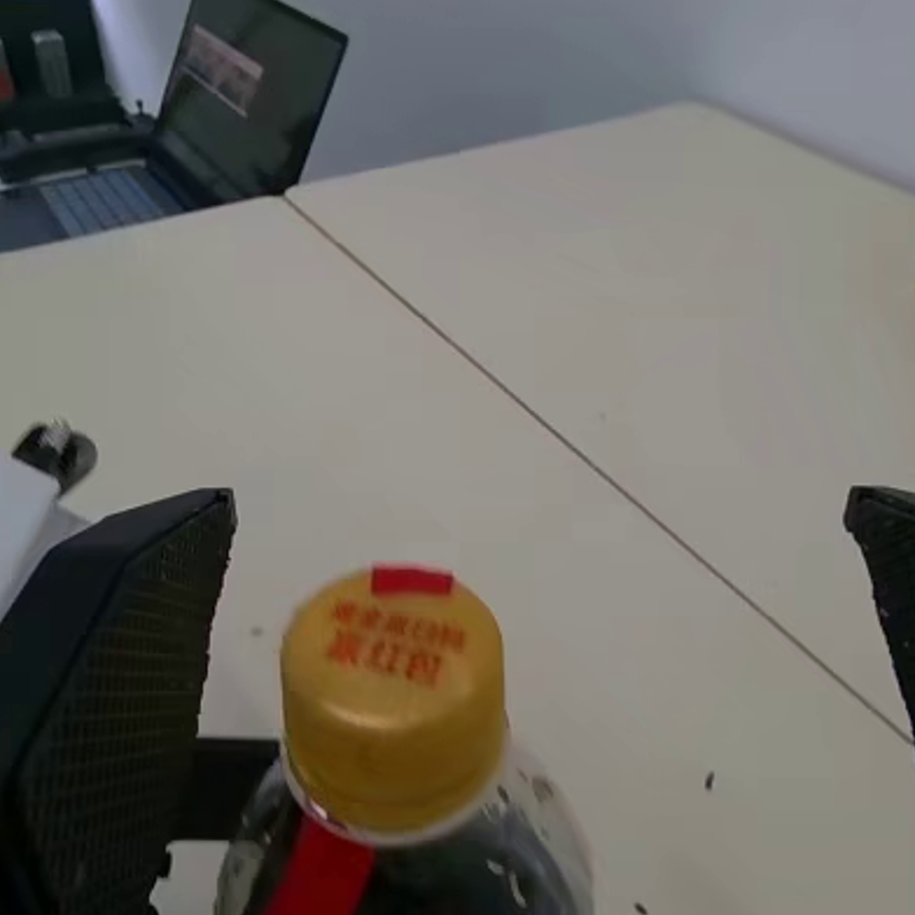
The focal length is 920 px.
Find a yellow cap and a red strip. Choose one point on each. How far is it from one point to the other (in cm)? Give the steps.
Yellow cap: at (395, 685), depth ≈ 10.8 cm
Red strip: at (316, 897), depth ≈ 12.1 cm
Difference in the image plane ≈ 3.4 cm
Depth difference = 12.1 − 10.8 = 1.3 cm
Total distance = √(difference in the image plane² + depth difference²) = √(3.4² + 1.3²) = 3.6 cm
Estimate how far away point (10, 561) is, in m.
0.128
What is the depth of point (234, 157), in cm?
91.4
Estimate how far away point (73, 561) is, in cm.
7.6
